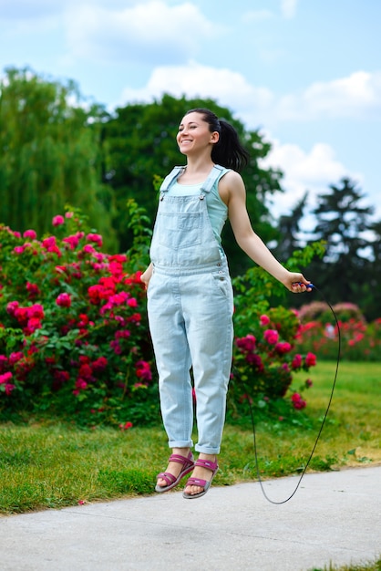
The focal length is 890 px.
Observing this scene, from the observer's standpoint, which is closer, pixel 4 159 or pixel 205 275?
pixel 205 275

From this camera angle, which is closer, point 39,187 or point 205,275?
point 205,275

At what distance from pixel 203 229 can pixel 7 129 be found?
825 inches

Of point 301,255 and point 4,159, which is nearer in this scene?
point 301,255

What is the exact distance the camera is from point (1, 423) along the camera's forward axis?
7617 millimetres

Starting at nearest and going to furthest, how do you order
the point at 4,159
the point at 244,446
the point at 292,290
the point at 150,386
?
the point at 292,290 → the point at 244,446 → the point at 150,386 → the point at 4,159

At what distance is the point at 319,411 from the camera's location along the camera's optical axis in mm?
9547

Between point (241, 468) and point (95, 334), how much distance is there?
2.84 meters

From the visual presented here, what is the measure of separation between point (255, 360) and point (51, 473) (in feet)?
12.3

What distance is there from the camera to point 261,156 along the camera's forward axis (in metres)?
37.7

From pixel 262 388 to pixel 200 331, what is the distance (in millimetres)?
4999

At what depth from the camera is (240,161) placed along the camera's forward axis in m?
4.71

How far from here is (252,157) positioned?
36750mm

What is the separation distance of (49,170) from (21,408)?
16.4 m

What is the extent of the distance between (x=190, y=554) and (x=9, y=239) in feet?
19.6

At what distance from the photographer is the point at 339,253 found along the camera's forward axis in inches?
2191

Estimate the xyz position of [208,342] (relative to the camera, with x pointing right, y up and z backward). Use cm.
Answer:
(8, -26, -411)

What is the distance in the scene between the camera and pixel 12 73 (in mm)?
25469

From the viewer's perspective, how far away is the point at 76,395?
26.0 feet

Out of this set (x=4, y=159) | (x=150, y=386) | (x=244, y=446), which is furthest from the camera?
(x=4, y=159)

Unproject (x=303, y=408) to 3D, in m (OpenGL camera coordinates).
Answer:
(1.16, -1.25, -9.05)

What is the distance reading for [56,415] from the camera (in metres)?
7.86

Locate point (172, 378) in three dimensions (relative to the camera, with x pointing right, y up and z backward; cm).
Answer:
(-9, -45, -427)
